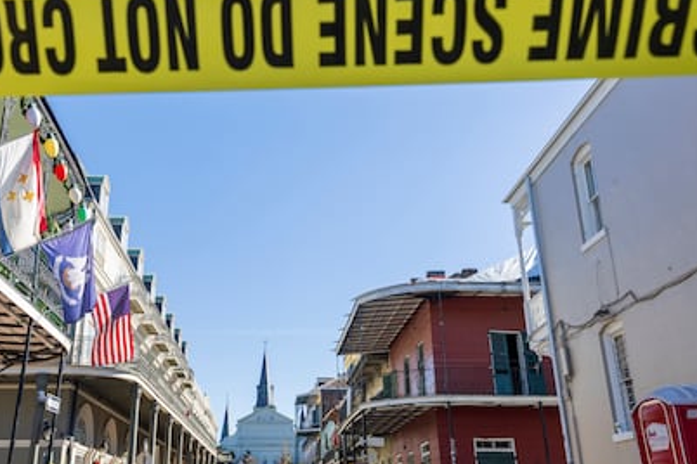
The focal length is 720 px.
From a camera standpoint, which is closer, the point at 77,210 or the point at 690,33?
the point at 690,33

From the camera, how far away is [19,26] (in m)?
3.07

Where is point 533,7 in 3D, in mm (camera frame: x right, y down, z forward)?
(788, -966, 3137)

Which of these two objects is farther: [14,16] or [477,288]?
[477,288]

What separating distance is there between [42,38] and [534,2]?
217 centimetres

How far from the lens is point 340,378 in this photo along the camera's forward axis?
214 feet

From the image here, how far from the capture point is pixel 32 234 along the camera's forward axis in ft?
32.3

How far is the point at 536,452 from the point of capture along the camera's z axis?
23.2 meters

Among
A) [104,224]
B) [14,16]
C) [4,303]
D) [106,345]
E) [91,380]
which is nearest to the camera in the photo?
[14,16]

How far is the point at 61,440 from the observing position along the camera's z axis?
2142 centimetres

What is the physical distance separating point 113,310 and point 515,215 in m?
9.32

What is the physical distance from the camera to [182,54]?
3111 mm

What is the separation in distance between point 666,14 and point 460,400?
20518mm

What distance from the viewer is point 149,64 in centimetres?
312

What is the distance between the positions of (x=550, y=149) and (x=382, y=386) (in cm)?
1974

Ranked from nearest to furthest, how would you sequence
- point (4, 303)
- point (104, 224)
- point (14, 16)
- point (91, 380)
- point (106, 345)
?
1. point (14, 16)
2. point (4, 303)
3. point (106, 345)
4. point (91, 380)
5. point (104, 224)

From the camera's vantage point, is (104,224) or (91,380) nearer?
(91,380)

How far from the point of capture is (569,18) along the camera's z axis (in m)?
3.14

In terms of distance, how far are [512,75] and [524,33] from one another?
0.18m

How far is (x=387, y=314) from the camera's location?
26.9 m

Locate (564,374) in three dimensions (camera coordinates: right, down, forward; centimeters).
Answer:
(402, 268, 1390)

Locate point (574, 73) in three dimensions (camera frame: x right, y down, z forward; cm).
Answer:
(97, -69, 318)

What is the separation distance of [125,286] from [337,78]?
1420 centimetres
